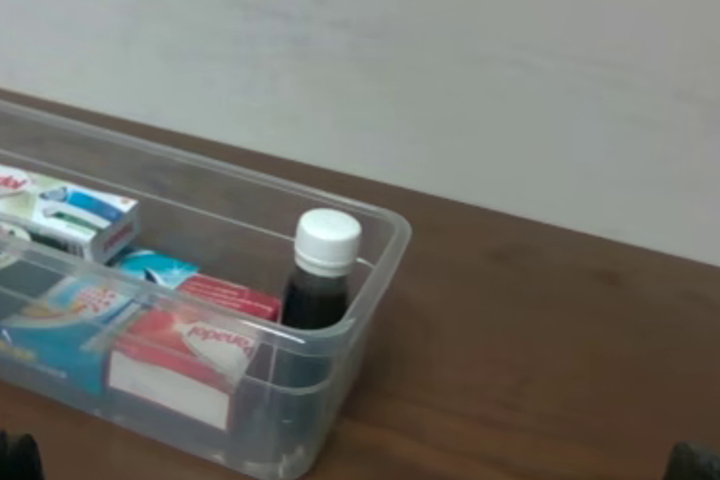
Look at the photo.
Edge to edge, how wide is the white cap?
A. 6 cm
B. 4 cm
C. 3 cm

C

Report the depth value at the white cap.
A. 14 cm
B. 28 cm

B

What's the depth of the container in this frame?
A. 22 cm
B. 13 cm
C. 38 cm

C

